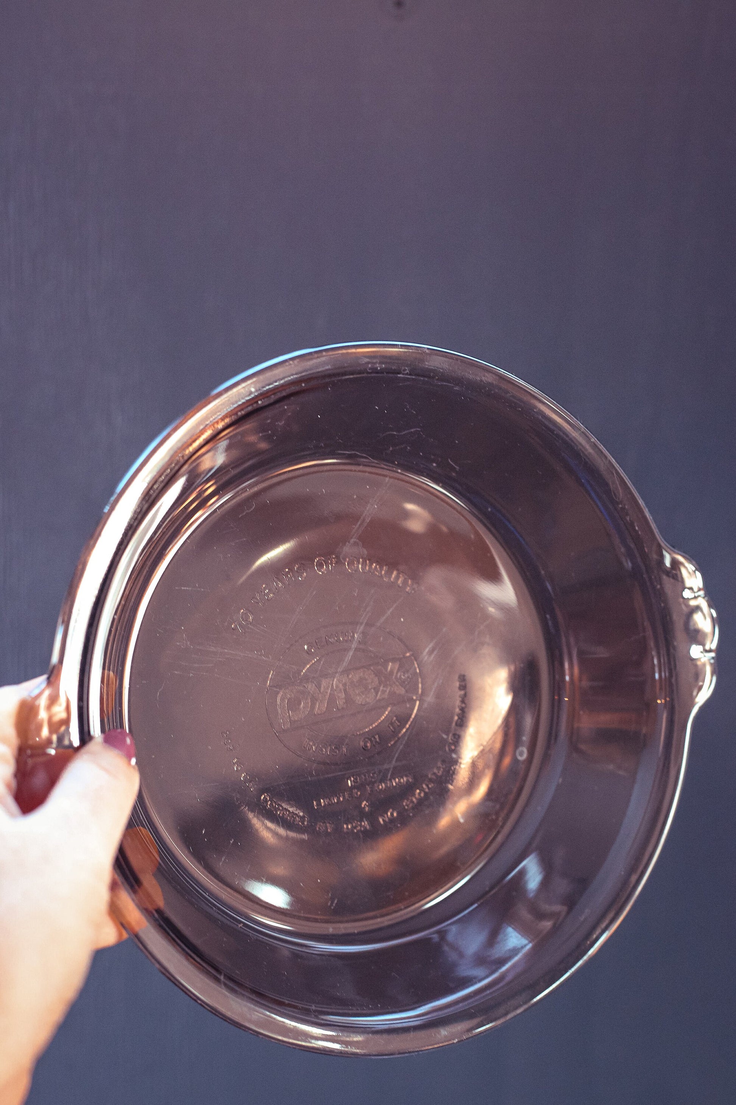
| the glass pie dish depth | 36.1 cm |
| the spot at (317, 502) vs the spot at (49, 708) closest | the spot at (49, 708) |
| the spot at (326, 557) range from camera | 36.2 cm |
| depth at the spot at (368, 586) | 36.3 cm |
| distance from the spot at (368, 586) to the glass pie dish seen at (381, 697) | 3.9 cm |
